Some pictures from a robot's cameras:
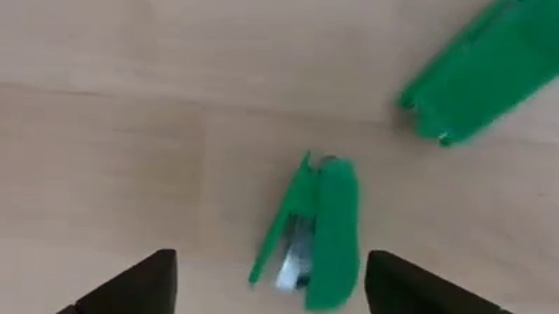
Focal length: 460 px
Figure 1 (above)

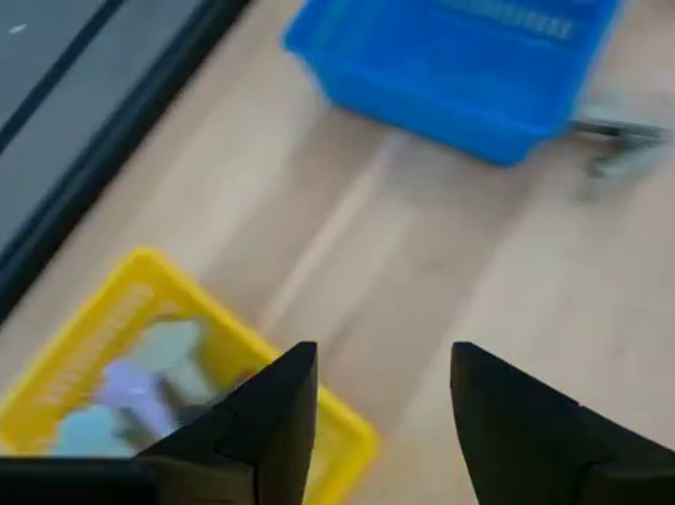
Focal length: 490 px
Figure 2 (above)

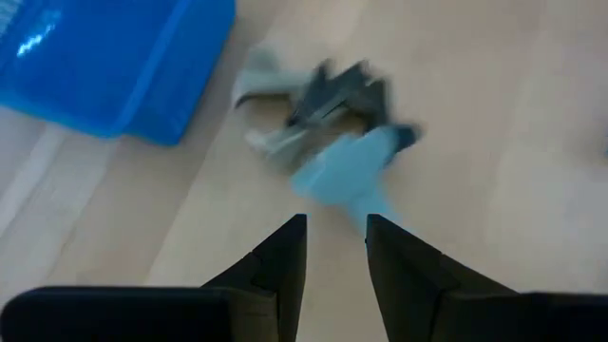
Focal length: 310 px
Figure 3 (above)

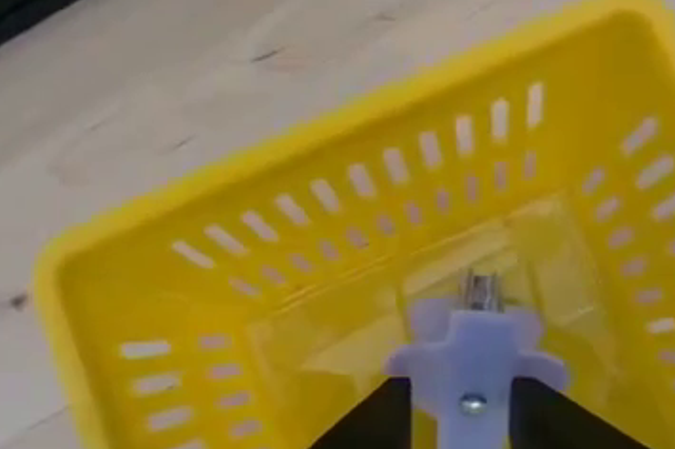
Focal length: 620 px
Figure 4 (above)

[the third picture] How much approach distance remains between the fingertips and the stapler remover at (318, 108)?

36 millimeters

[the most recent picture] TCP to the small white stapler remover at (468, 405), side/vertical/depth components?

3 millimeters to the right, 4 millimeters down and 7 millimeters forward

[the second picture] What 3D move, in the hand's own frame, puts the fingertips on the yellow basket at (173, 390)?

90 millimeters to the left, 78 millimeters down and 109 millimeters forward

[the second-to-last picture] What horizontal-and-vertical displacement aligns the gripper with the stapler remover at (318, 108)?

5 millimeters to the left and 37 millimeters up

